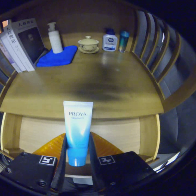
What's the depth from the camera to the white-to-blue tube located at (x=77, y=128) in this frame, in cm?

11.1 centimeters

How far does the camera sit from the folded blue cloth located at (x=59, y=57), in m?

0.273 meters

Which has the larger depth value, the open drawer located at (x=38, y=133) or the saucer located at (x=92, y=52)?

the saucer

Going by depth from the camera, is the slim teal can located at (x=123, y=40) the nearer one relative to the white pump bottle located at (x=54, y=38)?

no

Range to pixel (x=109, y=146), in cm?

9.5 centimeters

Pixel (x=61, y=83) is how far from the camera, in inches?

9.0 inches

